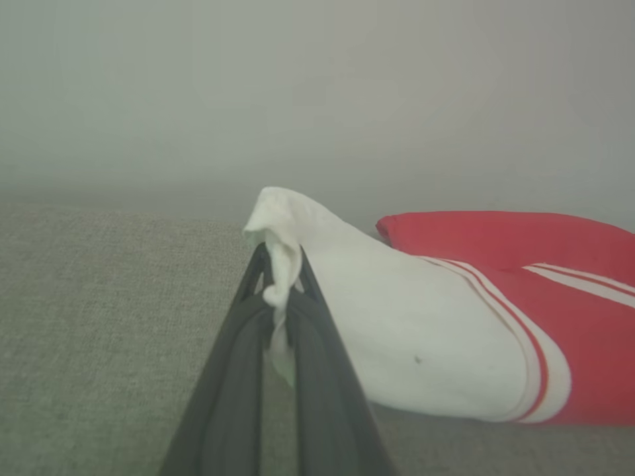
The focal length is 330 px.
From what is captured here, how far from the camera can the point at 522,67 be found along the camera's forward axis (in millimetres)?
295

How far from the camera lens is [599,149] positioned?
36.5 centimetres

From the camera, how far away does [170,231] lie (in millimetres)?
207

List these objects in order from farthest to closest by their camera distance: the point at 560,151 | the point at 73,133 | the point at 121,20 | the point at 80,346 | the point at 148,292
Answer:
the point at 560,151, the point at 73,133, the point at 121,20, the point at 148,292, the point at 80,346

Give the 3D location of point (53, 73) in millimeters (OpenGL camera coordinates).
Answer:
(-239, 150, -264)

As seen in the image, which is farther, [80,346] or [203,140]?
[203,140]

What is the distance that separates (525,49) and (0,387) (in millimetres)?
417

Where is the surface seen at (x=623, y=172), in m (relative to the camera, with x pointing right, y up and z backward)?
(0.356, 0.077, -0.390)

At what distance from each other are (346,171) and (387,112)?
0.248ft

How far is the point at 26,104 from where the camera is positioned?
0.923 feet

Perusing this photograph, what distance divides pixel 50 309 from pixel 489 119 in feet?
1.262

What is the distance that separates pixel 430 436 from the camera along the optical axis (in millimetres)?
153

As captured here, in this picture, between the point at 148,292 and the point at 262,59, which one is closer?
the point at 148,292

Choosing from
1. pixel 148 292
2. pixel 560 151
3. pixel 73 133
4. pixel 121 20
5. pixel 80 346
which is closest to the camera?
pixel 80 346

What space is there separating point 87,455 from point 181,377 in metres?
0.042

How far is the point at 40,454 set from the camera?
0.355ft

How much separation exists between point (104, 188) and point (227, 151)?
5.93 inches

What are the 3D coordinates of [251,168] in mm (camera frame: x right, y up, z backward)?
(-73, 77, -352)

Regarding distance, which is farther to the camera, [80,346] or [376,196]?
[376,196]

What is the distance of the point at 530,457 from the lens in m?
0.154

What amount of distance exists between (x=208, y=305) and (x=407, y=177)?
0.915 feet

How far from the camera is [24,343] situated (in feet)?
0.439

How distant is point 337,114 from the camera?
0.315 meters
